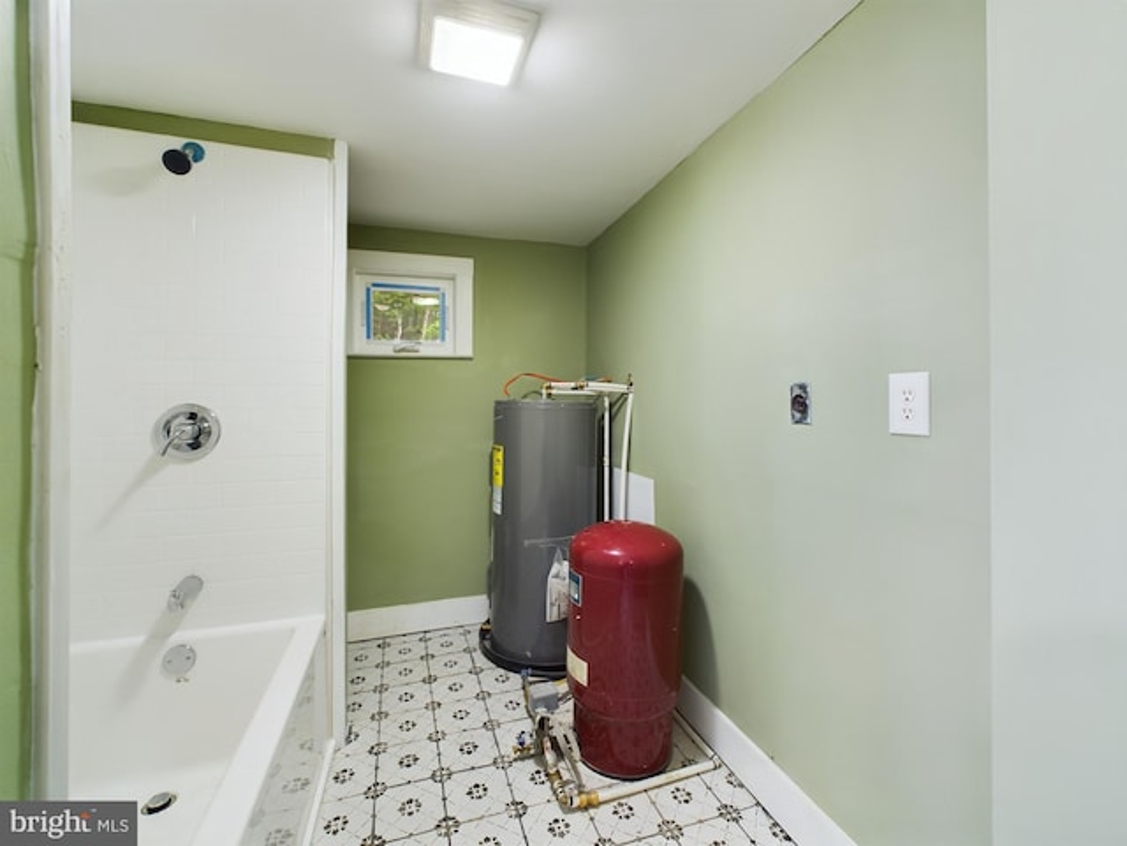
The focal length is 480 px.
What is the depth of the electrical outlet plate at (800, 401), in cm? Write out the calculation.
Edge pixels: (800, 382), (800, 425)
Physical size ≈ 11.9 cm
Size in the image = 425 - 382 = 43 px
Distance from the camera = focal length * physical size / size in the image = 480 * 11.9 / 43 = 132.8 cm
